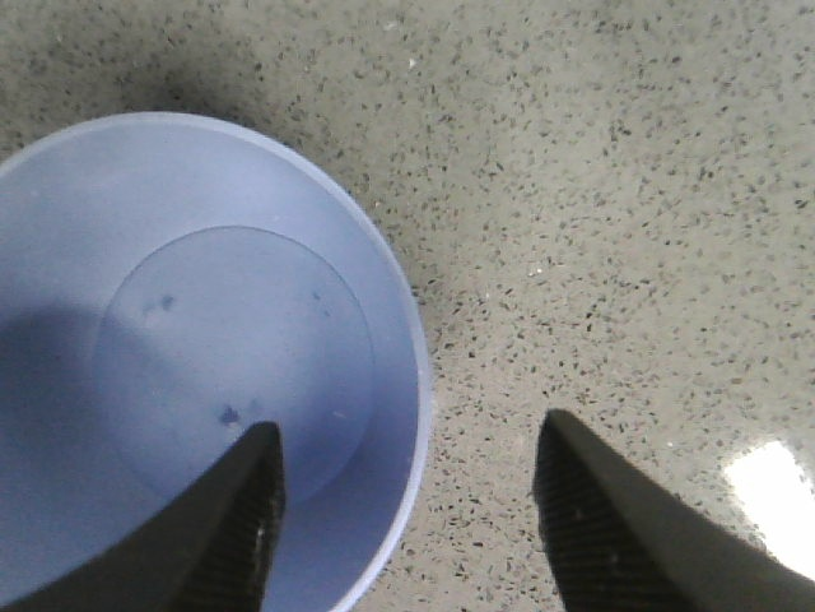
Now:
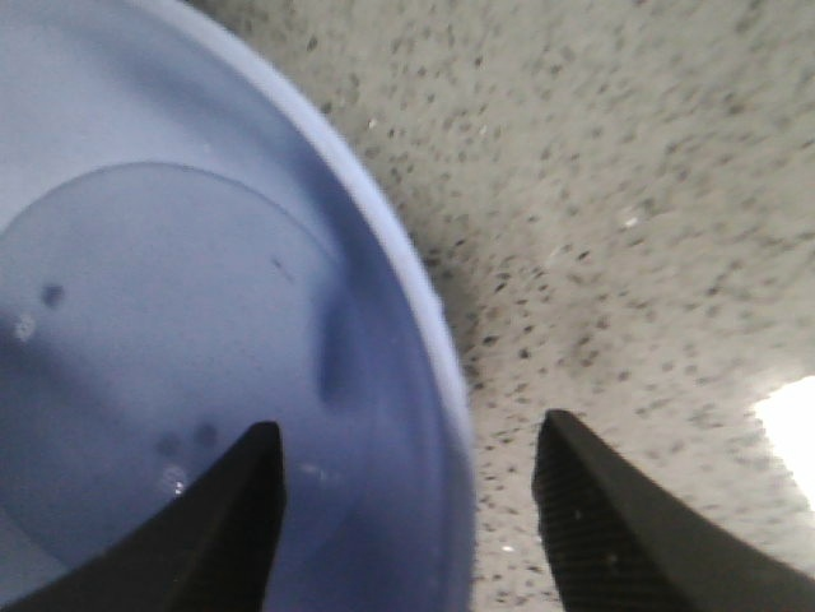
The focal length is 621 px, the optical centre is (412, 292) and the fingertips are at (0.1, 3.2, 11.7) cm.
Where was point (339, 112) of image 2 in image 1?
[356, 197]
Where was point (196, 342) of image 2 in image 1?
[256, 343]
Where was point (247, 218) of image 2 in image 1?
[294, 263]
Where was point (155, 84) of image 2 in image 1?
[246, 180]
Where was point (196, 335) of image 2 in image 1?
[257, 339]
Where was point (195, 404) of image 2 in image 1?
[251, 383]
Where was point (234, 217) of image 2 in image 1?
[286, 262]
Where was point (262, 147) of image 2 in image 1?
[315, 219]
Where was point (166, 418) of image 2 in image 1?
[230, 395]
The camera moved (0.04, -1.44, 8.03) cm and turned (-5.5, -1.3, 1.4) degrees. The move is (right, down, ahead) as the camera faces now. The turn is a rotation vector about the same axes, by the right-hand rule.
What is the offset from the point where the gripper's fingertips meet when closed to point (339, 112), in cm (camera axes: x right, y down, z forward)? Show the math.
Match in image 1: (356, 197)
Lens distortion: small
With the camera's turn undone = (356, 197) rotated by (5.5, 1.3, -1.4) degrees = (366, 136)
Shift in x = 366 − 339 = 27 px
Pixels from centre = 366 − 412 = -46 px
Depth = (focal length × move right − pixels from centre × move ahead) / shift = (621 × 0.04 − (-46) × 8.03) / 27 = (24.84 − (-369.38)) / 27 = 394.22 / 27 = 14.6 cm
Right of the camera = (x − centre x) × depth / focal length = (339 − 412) × 14.6 / 621 = -1.7 cm
Down from the camera = (y − centre y) × depth / focal length = (112 − 292) × 14.6 / 621 = -4.2 cm
Offset = (right, down, depth) − fingertips = (-1.7, -4.2, 14.6) − (0.1, 3.2, 11.7) = (-1.8, -7.4, 2.9) cm
Between the fingers? no
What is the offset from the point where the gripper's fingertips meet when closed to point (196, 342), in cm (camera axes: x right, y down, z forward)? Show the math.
Match in image 1: (256, 343)
Lens distortion: small
With the camera's turn undone = (256, 343) rotated by (5.5, 1.3, -1.4) degrees = (272, 287)
Shift in x = 272 − 196 = 76 px
Pixels from centre = 272 − 412 = -140 px
Depth = (focal length × move right − pixels from centre × move ahead) / shift = (621 × 0.04 − (-140) × 8.03) / 76 = (24.84 − (-1124.2)) / 76 = 1149.04 / 76 = 15.1 cm
Right of the camera = (x − centre x) × depth / focal length = (196 − 412) × 15.1 / 621 = -5.3 cm
Down from the camera = (y − centre y) × depth / focal length = (342 − 292) × 15.1 / 621 = 1.2 cm
Offset = (right, down, depth) − fingertips = (-5.3, 1.2, 15.1) − (0.1, 3.2, 11.7) = (-5.4, -2.0, 3.4) cm
Between the fingers? no
